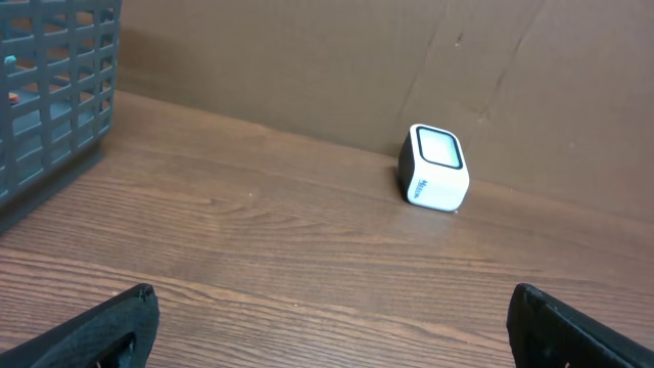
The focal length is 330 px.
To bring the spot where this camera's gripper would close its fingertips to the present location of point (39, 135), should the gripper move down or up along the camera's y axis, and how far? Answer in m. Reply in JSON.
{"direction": "up", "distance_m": 0.076}

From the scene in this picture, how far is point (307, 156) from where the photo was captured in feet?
1.783

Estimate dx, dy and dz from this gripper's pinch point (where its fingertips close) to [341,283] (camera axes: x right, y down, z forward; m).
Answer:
(0.014, 0.063, 0.232)

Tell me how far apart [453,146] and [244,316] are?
1.342 feet

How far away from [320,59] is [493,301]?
439mm

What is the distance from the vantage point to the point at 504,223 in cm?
52.7

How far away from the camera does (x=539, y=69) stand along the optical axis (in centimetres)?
56.0

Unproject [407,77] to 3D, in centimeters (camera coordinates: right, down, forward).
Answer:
(13.6, -18.6, 57.2)

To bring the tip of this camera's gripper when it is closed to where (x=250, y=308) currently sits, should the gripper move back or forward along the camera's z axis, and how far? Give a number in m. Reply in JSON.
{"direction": "forward", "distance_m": 0.182}

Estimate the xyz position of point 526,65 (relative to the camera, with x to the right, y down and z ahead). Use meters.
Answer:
(0.337, -0.202, 0.558)

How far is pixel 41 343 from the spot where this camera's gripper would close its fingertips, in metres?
0.062

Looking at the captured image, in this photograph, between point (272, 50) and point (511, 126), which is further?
point (511, 126)

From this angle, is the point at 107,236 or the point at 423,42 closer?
the point at 107,236

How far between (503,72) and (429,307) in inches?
17.28

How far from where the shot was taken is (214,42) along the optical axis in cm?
55.1

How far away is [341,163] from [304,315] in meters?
0.314

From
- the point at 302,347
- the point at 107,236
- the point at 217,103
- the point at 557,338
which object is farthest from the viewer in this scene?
the point at 217,103

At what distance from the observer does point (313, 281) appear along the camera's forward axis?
0.321 meters

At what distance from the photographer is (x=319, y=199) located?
1.460ft

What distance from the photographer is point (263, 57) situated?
562 mm

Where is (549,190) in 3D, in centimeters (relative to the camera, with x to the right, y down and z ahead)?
(45.9, 1.1, 68.4)

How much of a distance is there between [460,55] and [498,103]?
0.117m

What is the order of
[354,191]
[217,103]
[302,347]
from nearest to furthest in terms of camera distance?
[302,347] → [354,191] → [217,103]

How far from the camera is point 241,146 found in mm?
516

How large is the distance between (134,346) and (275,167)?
16.42 inches

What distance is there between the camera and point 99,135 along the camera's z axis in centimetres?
37.6

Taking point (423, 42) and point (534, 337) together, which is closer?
point (534, 337)
